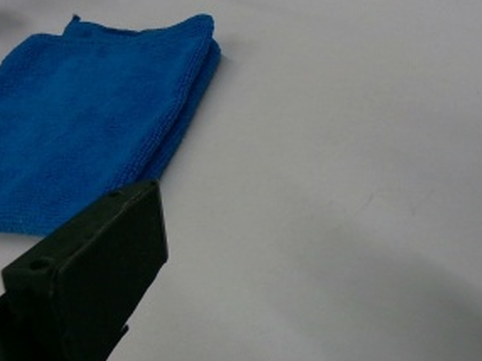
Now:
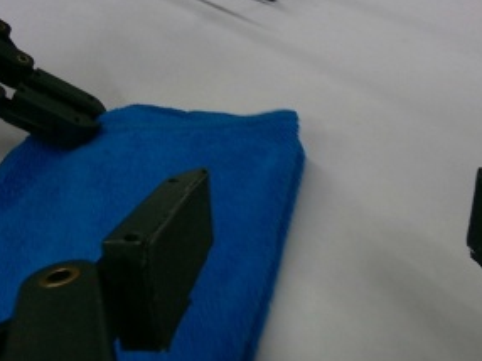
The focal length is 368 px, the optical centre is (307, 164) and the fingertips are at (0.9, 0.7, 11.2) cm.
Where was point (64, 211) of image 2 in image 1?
[44, 98]
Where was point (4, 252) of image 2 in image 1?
out of view
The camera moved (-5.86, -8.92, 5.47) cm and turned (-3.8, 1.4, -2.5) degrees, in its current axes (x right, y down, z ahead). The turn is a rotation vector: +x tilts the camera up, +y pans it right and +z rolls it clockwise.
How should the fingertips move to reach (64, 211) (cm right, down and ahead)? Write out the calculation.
Same point in image 1: (44, 98)
Lens distortion: small
Corrected for the turn = (44, 98) rotated by (3.8, -1.4, 2.5) degrees = (30, 59)
Shift in y = 59 - 211 = -152 px
Pixels from centre = 59 - 164 = -105 px
Depth = (focal length * move down - pixels from centre * move ahead) / shift = (368 * (-8.92) - (-105) * 5.47) / (-152) = (-3282.56 - (-574.35)) / (-152) = -2708.21 / (-152) = 17.8 cm
Right of the camera = (x - centre x) * depth / focal length = (64 - 307) * 17.8 / 368 = -11.8 cm
Down from the camera = (y - centre y) * depth / focal length = (211 - 164) * 17.8 / 368 = 2.3 cm
From the fingertips = (right, down, depth) - fingertips = (-11.8, 2.3, 17.8) - (0.9, 0.7, 11.2) = (-12.7, 1.6, 6.6) cm
Between the fingers? no
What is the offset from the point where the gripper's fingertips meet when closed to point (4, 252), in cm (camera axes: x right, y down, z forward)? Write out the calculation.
Same point in image 1: out of view, so can't triangulate
Depth: about 16.6 cm
Right of the camera: about -13.9 cm
Down from the camera: about 4.0 cm
From the fingertips = (right, down, depth) - fingertips = (-13.9, 4.0, 16.6) - (0.9, 0.7, 11.2) = (-14.8, 3.3, 5.4) cm
Between the fingers? no
